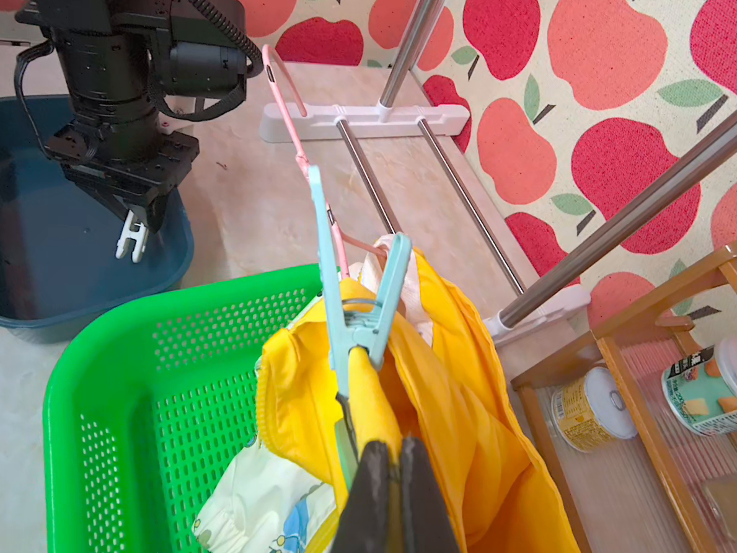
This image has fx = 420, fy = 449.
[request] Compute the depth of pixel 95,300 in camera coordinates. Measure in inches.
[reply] 16.8 inches.
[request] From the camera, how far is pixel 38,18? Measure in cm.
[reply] 23.5 centimetres.
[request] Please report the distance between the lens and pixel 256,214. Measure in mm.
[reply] 537 millimetres.
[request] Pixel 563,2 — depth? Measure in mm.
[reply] 565 millimetres.
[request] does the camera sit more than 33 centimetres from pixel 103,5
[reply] No.
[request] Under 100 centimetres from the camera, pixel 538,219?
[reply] Yes.
